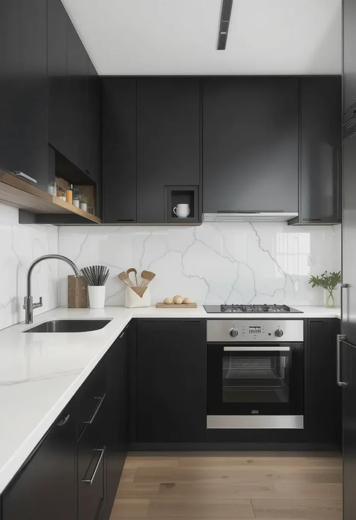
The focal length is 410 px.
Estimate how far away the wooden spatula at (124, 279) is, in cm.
321.9
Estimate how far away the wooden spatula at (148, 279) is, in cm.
323.6
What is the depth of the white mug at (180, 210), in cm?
310.0
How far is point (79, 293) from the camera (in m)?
3.191
